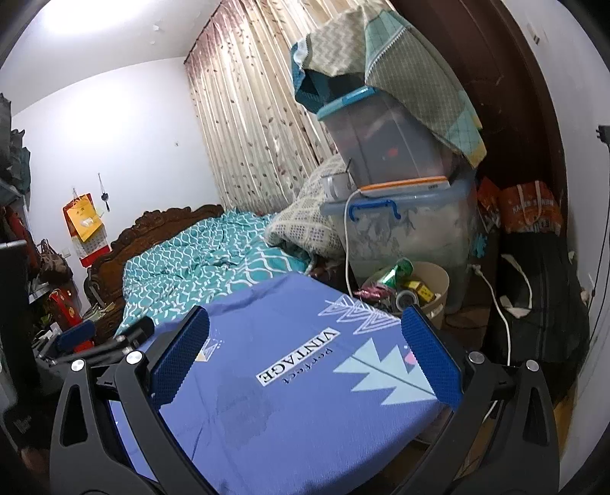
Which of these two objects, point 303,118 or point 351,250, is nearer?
point 351,250

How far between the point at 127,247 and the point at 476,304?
266.6cm

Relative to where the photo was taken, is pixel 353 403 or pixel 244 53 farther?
pixel 244 53

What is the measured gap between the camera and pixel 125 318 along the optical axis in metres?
0.853

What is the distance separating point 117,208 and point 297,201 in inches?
81.36

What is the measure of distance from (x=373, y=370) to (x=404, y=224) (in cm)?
40.0

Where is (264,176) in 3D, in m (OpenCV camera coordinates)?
(-0.350, -0.592, 1.946)

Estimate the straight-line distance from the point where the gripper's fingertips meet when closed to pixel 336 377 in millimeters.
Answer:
256

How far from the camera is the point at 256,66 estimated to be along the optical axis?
56.85 inches

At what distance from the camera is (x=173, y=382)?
70mm

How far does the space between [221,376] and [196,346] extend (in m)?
0.381

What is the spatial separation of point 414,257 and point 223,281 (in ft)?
2.742

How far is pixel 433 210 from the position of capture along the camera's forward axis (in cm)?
51.3

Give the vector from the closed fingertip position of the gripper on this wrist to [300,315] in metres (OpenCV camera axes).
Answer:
(-0.010, 0.127, 0.402)

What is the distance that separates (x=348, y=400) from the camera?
26.7 cm

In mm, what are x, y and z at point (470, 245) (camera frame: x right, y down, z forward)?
(541, 1, 633)

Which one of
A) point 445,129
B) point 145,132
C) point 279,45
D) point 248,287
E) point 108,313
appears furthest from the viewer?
point 145,132

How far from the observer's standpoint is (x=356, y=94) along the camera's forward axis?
0.539 m

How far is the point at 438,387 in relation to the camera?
68 mm

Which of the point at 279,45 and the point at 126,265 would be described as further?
the point at 126,265

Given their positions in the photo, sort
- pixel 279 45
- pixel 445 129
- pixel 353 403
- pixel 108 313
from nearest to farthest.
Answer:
pixel 353 403 → pixel 445 129 → pixel 279 45 → pixel 108 313

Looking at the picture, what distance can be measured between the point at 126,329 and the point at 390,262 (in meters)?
0.667

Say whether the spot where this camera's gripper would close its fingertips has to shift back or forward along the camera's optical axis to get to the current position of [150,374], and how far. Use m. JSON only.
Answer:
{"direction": "back", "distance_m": 0.069}

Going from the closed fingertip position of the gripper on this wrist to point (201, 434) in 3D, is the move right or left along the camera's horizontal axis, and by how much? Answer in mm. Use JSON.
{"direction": "left", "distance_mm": 162}

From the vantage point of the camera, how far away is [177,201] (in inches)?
90.12

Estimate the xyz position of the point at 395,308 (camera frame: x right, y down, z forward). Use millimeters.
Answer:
(188, 132, 450)

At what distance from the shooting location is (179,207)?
90.47 inches
